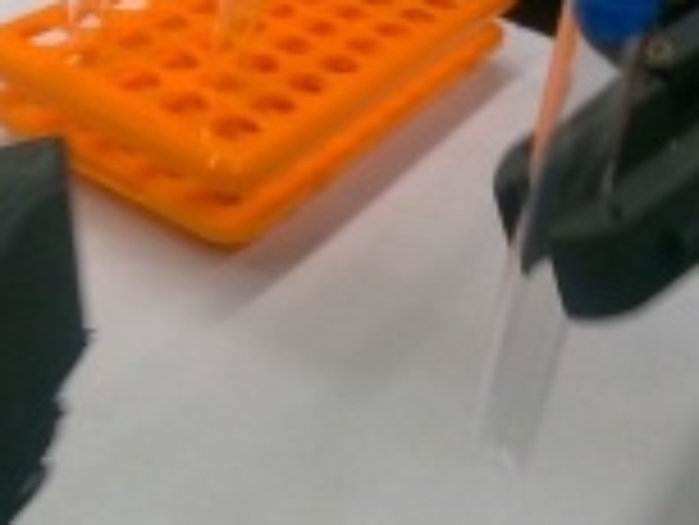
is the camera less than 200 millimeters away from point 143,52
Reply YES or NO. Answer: NO
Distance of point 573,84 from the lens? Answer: 159 millimeters
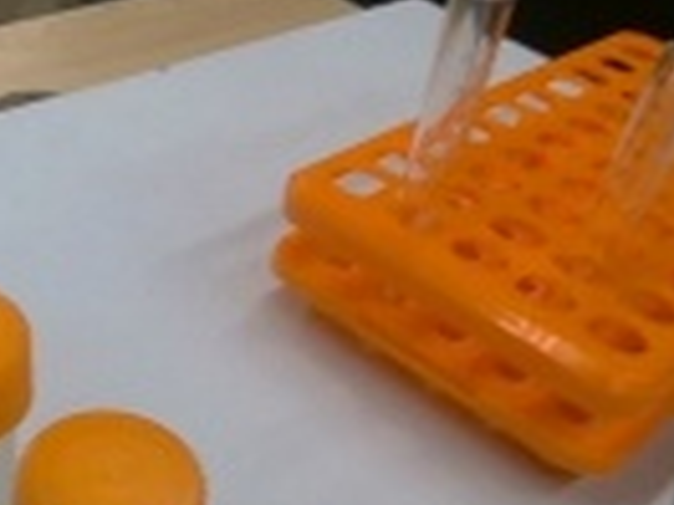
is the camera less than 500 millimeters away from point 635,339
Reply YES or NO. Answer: YES
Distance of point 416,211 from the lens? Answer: 348 millimeters
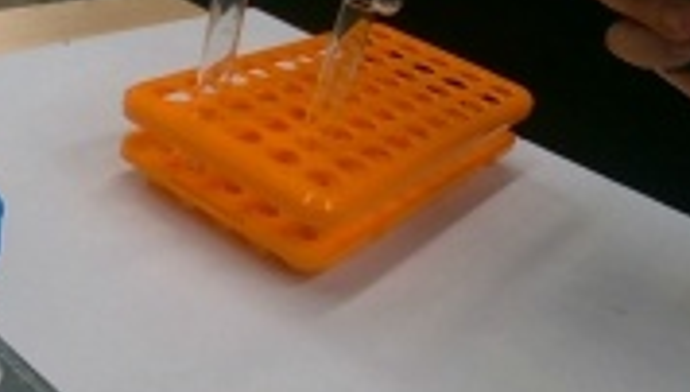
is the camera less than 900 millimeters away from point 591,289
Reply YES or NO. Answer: YES
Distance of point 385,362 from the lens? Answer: 346 millimeters
